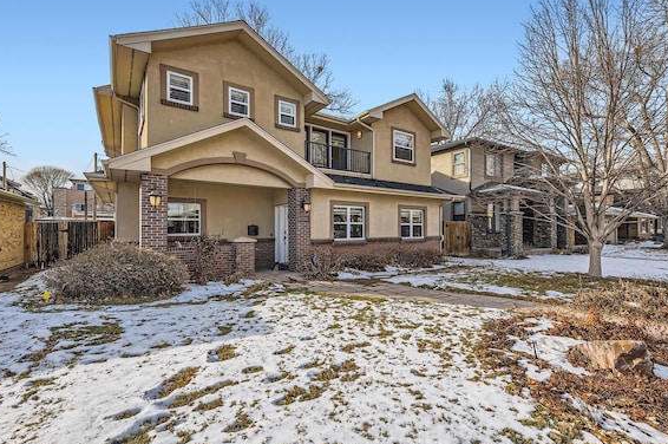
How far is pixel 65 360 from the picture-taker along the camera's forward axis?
4.25 m

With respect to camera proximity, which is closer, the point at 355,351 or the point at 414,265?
the point at 355,351

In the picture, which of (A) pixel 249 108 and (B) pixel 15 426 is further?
(A) pixel 249 108

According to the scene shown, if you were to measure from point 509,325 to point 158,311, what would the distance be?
637 cm

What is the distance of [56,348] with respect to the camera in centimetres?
461

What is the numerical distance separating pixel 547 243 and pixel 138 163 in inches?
879

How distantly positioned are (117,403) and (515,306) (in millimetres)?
7081

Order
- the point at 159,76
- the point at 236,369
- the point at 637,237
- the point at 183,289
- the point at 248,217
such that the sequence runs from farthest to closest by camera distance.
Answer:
1. the point at 637,237
2. the point at 248,217
3. the point at 159,76
4. the point at 183,289
5. the point at 236,369

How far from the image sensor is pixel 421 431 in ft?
9.82

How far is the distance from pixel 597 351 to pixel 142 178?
32.6ft

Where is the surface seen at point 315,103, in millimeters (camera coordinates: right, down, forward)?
(-717, -4503, 12934)

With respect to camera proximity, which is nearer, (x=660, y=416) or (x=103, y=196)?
(x=660, y=416)

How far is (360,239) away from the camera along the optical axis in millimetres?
13753

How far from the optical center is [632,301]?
7583 millimetres

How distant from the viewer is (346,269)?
40.2 feet

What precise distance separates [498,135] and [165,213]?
1077 centimetres

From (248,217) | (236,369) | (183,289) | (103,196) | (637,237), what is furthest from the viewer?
(637,237)

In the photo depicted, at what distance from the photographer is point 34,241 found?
14158mm

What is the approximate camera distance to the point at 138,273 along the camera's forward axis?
763 cm

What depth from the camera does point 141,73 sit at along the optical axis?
412 inches

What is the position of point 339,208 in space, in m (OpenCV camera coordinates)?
(0.18, -0.53, 13.29)

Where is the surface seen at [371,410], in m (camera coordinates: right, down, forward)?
(0.35, 1.81, 3.30)

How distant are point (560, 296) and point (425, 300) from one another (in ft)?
11.2
